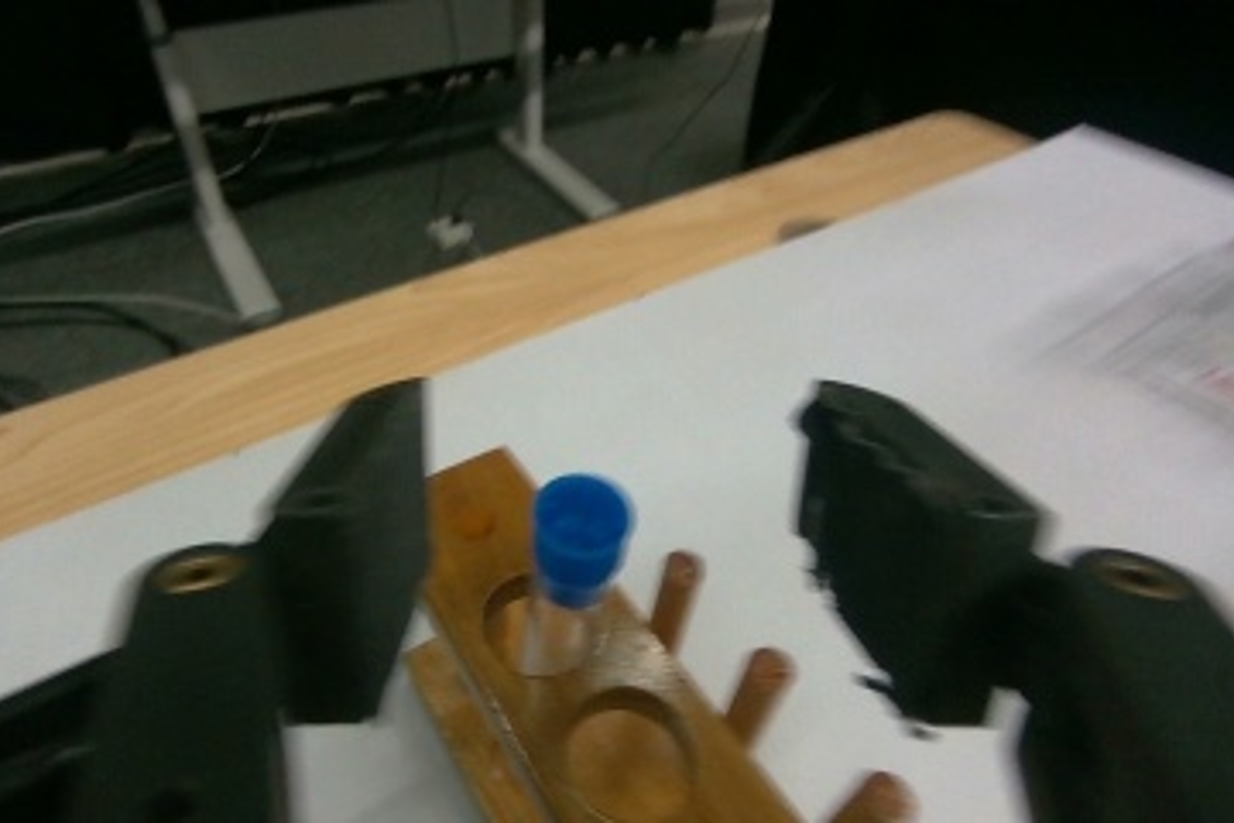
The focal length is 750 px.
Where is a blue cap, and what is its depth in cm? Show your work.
Pixel: (581, 505)
Edges: (584, 474), (584, 605)
Span in pixels = 605 - 474 = 131 px
Actual span: about 2.1 cm
Depth = focal length * actual span / span in pixels = 750 * 2.1 / 131 = 12.0 cm
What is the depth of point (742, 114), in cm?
203.9
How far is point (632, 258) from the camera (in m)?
0.434
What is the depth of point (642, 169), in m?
1.798
